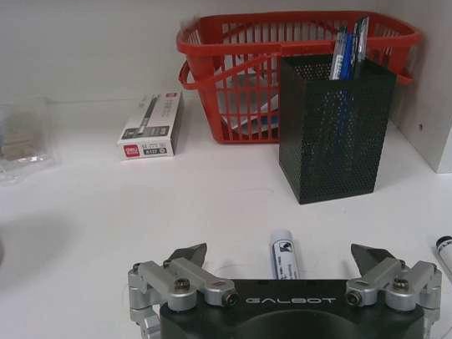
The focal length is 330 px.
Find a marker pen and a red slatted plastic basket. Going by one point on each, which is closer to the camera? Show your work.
Marker pen: at (284, 261), depth ≈ 21.0 cm
Red slatted plastic basket: at (242, 73), depth ≈ 31.5 cm
Comparison: 21.0 < 31.5
Answer: marker pen
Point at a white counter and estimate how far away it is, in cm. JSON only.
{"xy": [126, 216], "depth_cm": 27.6}
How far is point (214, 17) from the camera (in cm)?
42.5
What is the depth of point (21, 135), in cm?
37.8
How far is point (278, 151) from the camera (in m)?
0.358
